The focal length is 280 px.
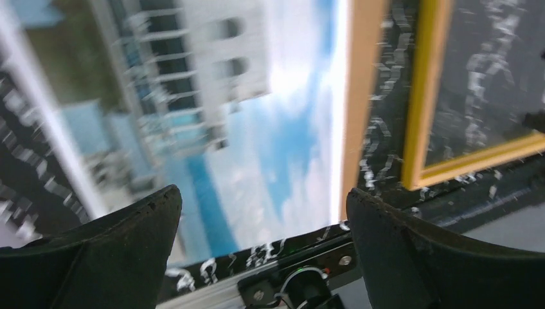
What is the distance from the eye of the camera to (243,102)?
288 mm

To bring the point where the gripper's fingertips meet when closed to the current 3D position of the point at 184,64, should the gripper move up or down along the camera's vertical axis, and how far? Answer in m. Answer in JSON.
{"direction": "up", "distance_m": 0.104}

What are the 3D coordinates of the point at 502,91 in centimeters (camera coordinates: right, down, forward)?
(33.1, -9.3, 38.7)

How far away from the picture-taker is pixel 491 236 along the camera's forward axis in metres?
0.561

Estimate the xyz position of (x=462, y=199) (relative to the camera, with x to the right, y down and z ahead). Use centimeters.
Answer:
(34.0, 7.3, 47.9)

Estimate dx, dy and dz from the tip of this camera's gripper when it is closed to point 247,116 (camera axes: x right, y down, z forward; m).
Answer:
(-0.019, -0.061, 0.147)

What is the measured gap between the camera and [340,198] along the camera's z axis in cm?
39.3

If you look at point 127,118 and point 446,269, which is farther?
point 127,118

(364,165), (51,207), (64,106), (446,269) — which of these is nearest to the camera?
(446,269)

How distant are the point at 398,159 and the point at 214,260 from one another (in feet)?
0.971

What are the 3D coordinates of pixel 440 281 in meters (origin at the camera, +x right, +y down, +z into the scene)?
(0.043, 0.031, 0.069)

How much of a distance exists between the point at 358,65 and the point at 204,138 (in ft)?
0.610

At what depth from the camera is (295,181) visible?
356 millimetres

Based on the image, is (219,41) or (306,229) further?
(306,229)

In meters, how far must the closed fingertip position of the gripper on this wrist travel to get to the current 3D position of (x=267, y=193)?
0.205

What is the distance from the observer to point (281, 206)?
370 mm

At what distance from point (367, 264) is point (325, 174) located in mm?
249

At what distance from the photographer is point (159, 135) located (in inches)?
11.06

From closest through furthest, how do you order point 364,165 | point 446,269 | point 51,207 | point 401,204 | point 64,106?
point 446,269 < point 64,106 < point 51,207 < point 364,165 < point 401,204

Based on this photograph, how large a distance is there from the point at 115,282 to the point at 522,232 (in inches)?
31.37

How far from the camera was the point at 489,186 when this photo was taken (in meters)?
0.484

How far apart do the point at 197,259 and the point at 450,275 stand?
0.354m

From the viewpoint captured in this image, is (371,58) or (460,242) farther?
(371,58)

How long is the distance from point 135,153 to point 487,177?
1.794 ft

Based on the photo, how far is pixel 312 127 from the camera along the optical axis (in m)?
0.325

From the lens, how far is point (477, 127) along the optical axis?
0.407m

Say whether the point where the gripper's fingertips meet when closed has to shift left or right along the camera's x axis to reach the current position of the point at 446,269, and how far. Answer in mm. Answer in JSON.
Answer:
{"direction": "right", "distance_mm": 46}
